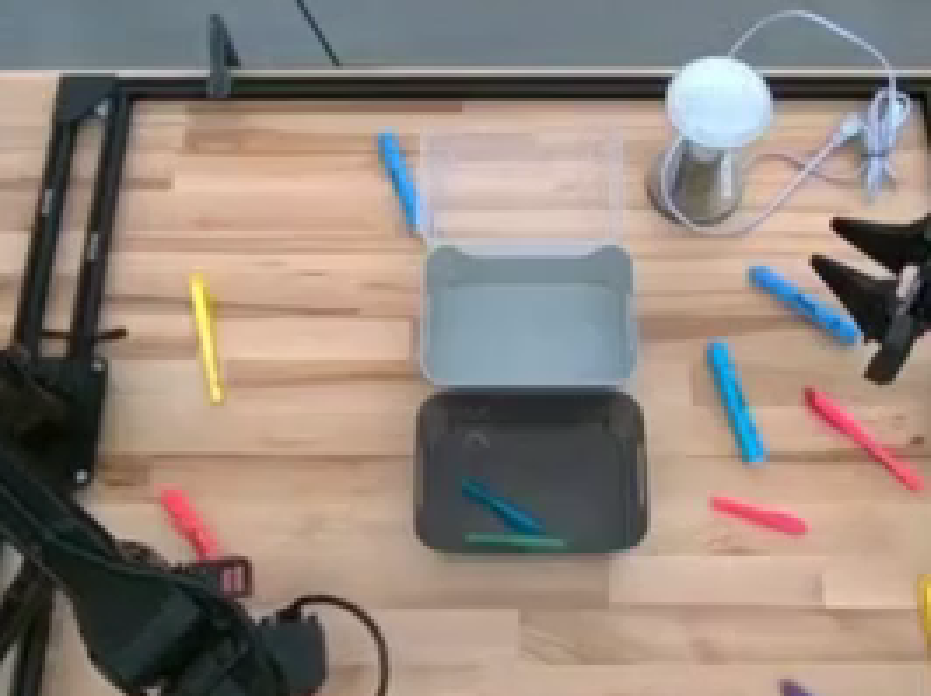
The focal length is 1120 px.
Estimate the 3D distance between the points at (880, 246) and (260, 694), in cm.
59.0
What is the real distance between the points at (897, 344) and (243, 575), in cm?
53.0
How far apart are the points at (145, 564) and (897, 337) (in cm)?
54.3
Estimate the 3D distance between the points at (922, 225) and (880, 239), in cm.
3.7
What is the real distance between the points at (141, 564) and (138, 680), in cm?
6.9
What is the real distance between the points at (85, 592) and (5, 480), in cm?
8.3
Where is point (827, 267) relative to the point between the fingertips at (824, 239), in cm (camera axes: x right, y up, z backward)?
-0.4, -2.3, 2.6
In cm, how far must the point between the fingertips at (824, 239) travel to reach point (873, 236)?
4.2
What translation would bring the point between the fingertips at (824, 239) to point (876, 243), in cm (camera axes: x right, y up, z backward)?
4.6, -0.3, -0.8
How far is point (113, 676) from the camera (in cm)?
66.5
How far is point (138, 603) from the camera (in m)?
0.67
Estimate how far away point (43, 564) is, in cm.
65.4
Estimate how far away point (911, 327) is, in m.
0.83
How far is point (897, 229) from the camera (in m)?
0.92
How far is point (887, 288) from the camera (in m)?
0.86
